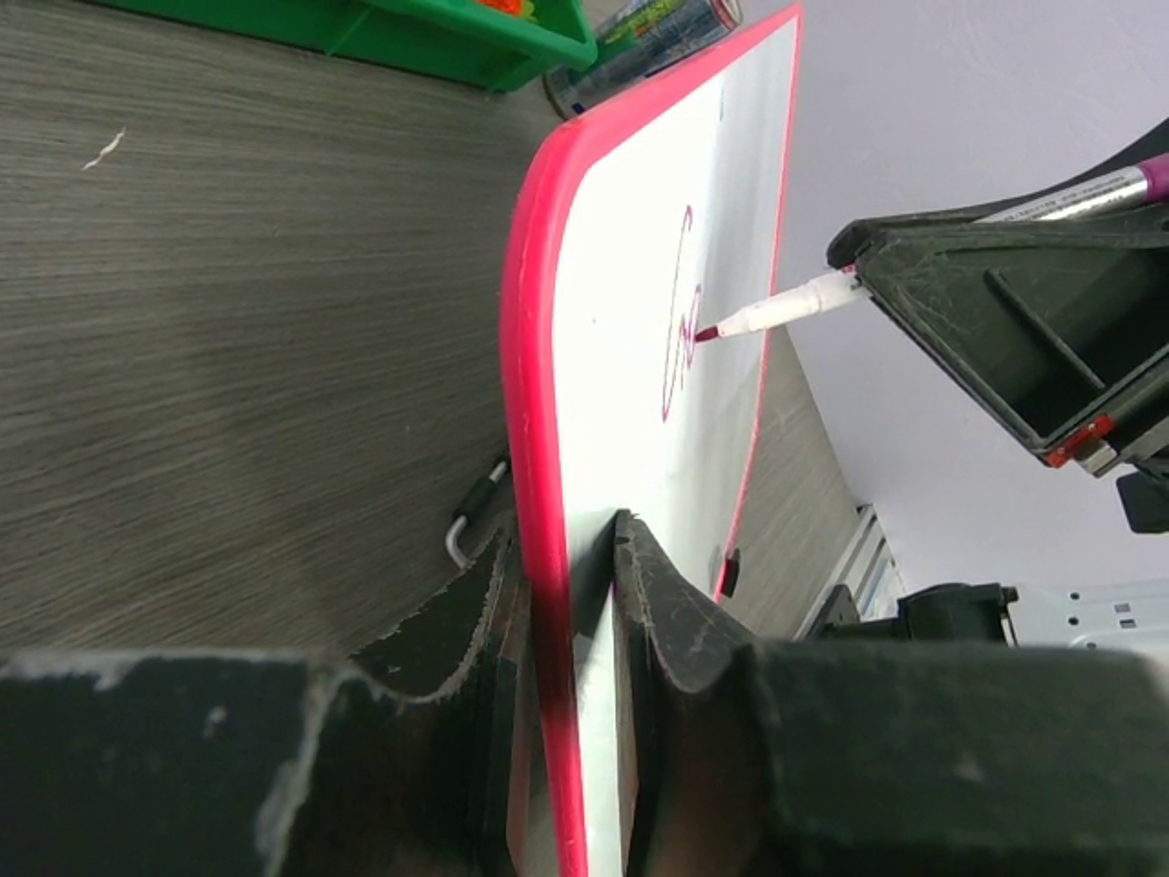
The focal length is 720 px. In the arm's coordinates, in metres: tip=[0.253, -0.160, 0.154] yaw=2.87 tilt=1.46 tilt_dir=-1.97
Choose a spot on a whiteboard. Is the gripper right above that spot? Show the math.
Whiteboard: pixel (651, 201)
Where the gripper would land: (237, 643)
Offset right in the picture ≈ -0.024 m (as if seen from straight overhead; perspective puts the point's pixel right of the landing spot)
Offset up in the picture ≈ 0.048 m
Picture right, in the arm's axes = (cos(yaw), sin(yaw)) = (cos(2.87), sin(2.87)) = (-0.963, 0.268)
Picture up, in the arm's axes = (-sin(yaw), cos(yaw)) = (-0.268, -0.963)
Move = offset right × picture right + offset up × picture up = -0.024 × (-0.963, 0.268) + 0.048 × (-0.268, -0.963) = (0.010, -0.053) m
Goal = tip + move = (0.253, -0.160) + (0.010, -0.053) = (0.263, -0.213) m
Distance to move = √(0.010² + (-0.053)²) = 0.054 m
Lined up (within 0.02 m)? 0.054 ≥ 0.02, so no
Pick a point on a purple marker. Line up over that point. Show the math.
Purple marker: pixel (1142, 183)
Where the gripper would land: (237, 643)
Offset right in the picture ≈ 0.099 m
Offset up in the picture ≈ 0.101 m
Picture right, in the arm's axes = (cos(yaw), sin(yaw)) = (cos(2.87), sin(2.87)) = (-0.963, 0.268)
Picture up, in the arm's axes = (-sin(yaw), cos(yaw)) = (-0.268, -0.963)
Move = offset right × picture right + offset up × picture up = 0.099 × (-0.963, 0.268) + 0.101 × (-0.268, -0.963) = (-0.122, -0.071) m
Goal = tip + move = (0.253, -0.160) + (-0.122, -0.071) = (0.131, -0.231) m
Distance to move = √((-0.122)² + (-0.071)²) = 0.141 m
Already lined up (within 0.02 m)? 0.141 ≥ 0.02, so no
